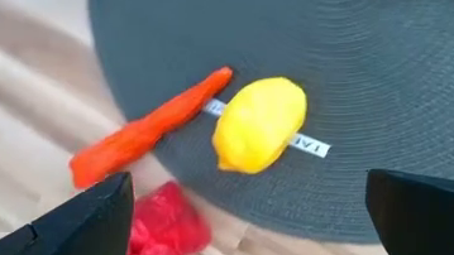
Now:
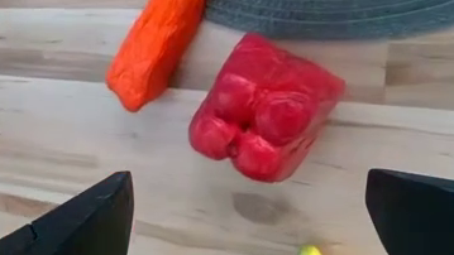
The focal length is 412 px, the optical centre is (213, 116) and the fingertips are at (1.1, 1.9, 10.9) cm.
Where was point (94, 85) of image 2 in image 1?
[60, 151]
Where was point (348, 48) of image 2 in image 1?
[225, 216]
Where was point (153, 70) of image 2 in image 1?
[102, 172]
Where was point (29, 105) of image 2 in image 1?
[7, 137]
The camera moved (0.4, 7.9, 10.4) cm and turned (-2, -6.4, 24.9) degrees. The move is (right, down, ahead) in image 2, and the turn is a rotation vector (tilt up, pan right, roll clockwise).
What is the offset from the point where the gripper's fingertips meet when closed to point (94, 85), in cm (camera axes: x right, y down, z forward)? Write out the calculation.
In image 1: (60, 151)
Lens distortion: small
Corrected for the turn = (60, 151) rotated by (2, 6.4, -24.9) degrees = (134, 185)
Parallax in y = 185 - 85 = 100 px
Pixels from centre = 185 - 116 = 69 px
Depth = (focal length * move down - pixels from centre * move ahead) / parallax = (412 * 7.9 - 69 * 10.4) / 100 = (3254.8 - 717.6) / 100 = 2537.2 / 100 = 25.4 cm
Right of the camera = (x - centre x) * depth / focal length = (94 - 213) * 25.4 / 412 = -7.3 cm
Down from the camera = (y - centre y) * depth / focal length = (85 - 116) * 25.4 / 412 = -1.9 cm
Offset = (right, down, depth) - fingertips = (-7.3, -1.9, 25.4) - (1.1, 1.9, 10.9) = (-8.4, -3.8, 14.5) cm
Between the fingers? no
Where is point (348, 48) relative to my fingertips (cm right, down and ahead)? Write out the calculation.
In image 1: (225, 216)
Lens distortion: small
Corrected for the turn = (225, 216) rotated by (2, 6.4, -24.9) degrees = (308, 178)
Parallax in y = 178 - 48 = 130 px
Pixels from centre = 178 - 116 = 62 px
Depth = (focal length * move down - pixels from centre * move ahead) / parallax = (412 * 7.9 - 62 * 10.4) / 130 = (3254.8 - 644.8) / 130 = 2610 / 130 = 20.1 cm
Right of the camera = (x - centre x) * depth / focal length = (348 - 213) * 20.1 / 412 = 6.6 cm
Down from the camera = (y - centre y) * depth / focal length = (48 - 116) * 20.1 / 412 = -3.3 cm
Offset = (right, down, depth) - fingertips = (6.6, -3.3, 20.1) - (1.1, 1.9, 10.9) = (5.5, -5.2, 9.2) cm
Between the fingers? no
